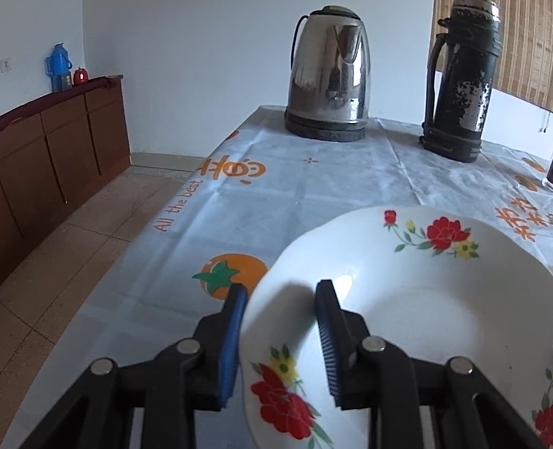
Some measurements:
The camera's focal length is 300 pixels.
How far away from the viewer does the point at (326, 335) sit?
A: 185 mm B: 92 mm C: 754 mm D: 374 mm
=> B
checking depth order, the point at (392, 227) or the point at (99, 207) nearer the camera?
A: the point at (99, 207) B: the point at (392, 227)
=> B
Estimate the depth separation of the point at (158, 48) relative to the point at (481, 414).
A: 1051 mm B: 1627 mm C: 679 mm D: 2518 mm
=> B
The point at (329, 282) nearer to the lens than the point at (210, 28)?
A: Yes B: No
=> A
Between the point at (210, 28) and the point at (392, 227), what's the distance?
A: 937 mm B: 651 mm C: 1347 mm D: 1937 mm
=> D
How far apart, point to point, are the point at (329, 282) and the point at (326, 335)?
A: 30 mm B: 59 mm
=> A
